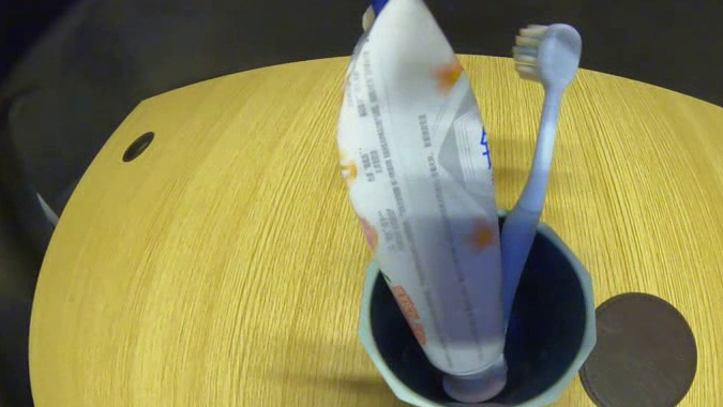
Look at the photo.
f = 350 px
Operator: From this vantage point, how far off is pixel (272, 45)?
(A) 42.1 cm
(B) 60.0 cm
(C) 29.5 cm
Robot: (A)
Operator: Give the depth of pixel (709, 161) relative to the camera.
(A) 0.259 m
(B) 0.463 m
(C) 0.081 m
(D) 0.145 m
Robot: (A)
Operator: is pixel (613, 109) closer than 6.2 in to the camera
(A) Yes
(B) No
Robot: (B)
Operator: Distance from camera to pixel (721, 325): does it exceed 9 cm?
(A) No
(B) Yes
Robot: (B)
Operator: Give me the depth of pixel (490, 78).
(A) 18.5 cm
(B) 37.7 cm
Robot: (B)
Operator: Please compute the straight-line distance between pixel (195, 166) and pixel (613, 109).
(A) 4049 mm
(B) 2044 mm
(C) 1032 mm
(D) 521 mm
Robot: (D)
